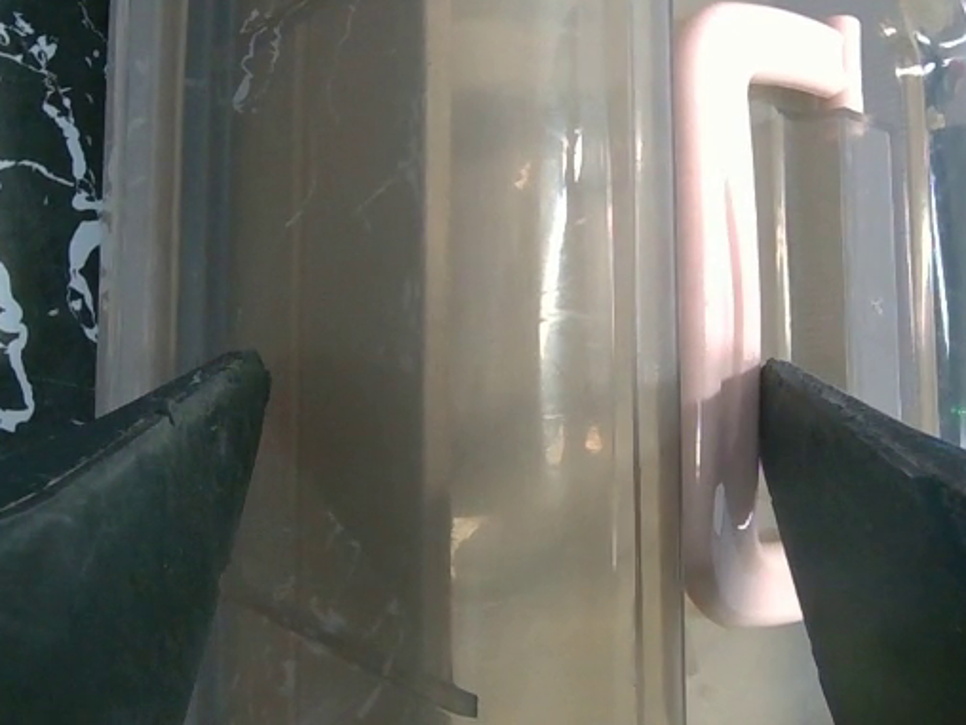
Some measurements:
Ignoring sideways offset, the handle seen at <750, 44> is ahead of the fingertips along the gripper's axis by 50 mm.
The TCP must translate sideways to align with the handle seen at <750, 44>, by 46 mm right.
